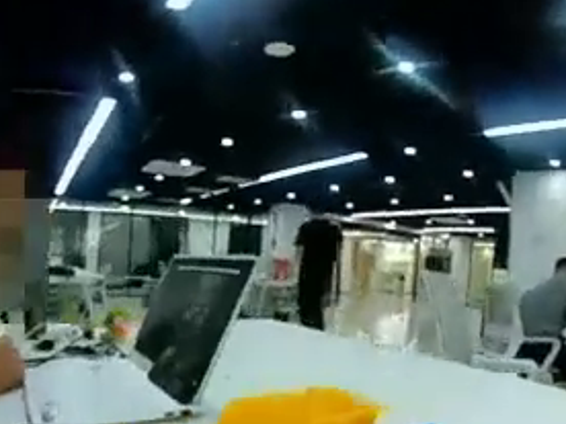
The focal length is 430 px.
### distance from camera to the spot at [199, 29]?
3.07 metres

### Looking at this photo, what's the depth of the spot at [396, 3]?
2.55 metres

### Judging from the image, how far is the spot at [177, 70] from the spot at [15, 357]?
3.43 metres

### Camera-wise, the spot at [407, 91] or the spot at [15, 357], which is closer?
The spot at [15, 357]

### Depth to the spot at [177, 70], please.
3.66 metres

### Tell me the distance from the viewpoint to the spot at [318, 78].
3.63 metres

